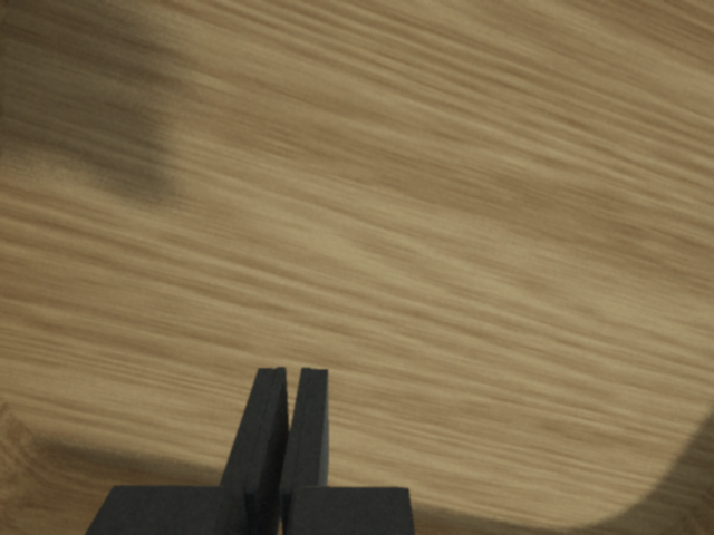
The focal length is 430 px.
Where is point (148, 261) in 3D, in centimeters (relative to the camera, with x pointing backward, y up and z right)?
(-14.4, 0.2, -6.9)

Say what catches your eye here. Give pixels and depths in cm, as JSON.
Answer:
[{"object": "bin", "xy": [364, 249], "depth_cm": 14.7}]

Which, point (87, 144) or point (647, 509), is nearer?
point (87, 144)

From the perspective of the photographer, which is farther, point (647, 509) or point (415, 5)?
point (647, 509)

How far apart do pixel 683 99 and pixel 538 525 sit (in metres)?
0.185

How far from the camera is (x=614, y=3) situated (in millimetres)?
125

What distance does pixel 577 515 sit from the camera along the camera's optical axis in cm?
20.0

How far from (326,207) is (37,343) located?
112mm

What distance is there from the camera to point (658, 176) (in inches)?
5.70

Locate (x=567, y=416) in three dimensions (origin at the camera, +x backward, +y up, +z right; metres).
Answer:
(-0.179, -0.061, 0.087)

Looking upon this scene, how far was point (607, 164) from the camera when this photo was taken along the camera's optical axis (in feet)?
0.466

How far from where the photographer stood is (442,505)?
19.2 centimetres

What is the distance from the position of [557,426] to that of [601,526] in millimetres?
68

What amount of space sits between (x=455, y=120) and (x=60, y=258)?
0.439ft

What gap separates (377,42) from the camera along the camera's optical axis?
0.410 feet

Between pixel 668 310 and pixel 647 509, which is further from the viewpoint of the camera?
pixel 647 509

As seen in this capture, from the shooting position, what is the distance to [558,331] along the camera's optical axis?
0.537 feet

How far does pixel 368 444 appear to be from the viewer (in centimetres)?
17.7
